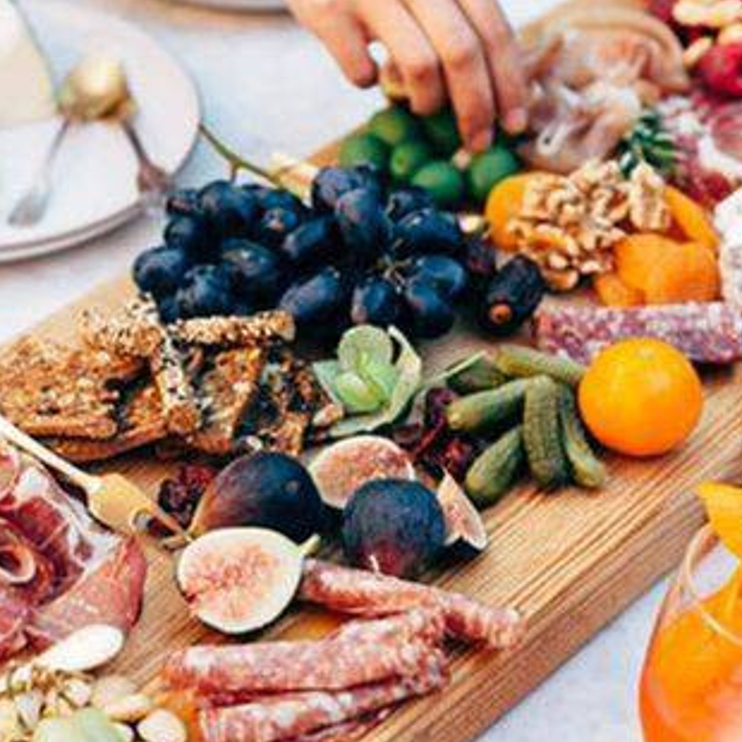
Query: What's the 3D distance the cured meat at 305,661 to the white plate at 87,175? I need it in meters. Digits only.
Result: 0.35
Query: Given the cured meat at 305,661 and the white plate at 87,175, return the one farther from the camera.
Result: white plate
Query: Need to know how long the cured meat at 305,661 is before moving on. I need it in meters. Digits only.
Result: 0.09
